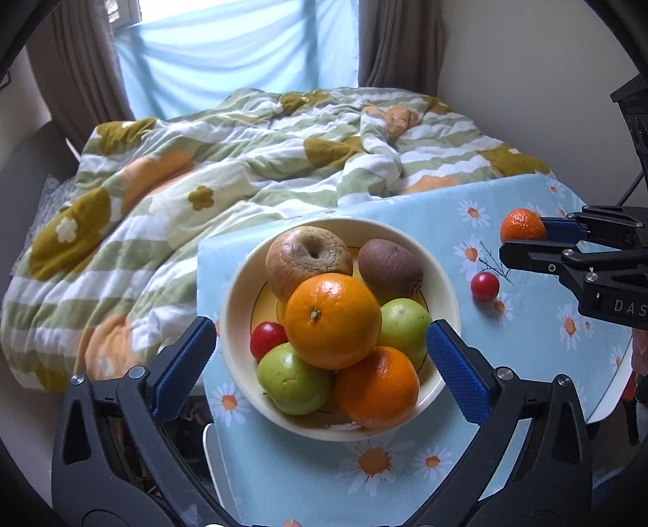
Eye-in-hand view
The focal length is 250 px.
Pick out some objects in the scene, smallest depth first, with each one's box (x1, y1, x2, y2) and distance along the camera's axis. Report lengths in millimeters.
1. orange fruit: [500, 208, 547, 244]; 123 mm
2. orange fruit: [334, 347, 420, 429]; 124 mm
3. orange fruit: [283, 273, 382, 370]; 125 mm
4. green fruit: [257, 343, 334, 416]; 137 mm
5. green fruit: [377, 298, 432, 371]; 164 mm
6. brown apple: [265, 226, 353, 302]; 183 mm
7. red cherry tomato: [250, 321, 288, 362]; 183 mm
8. brown kiwi: [357, 239, 424, 302]; 205 mm
9. red cherry tomato: [470, 272, 500, 302]; 210 mm
10. cream bowl: [219, 217, 461, 441]; 218 mm

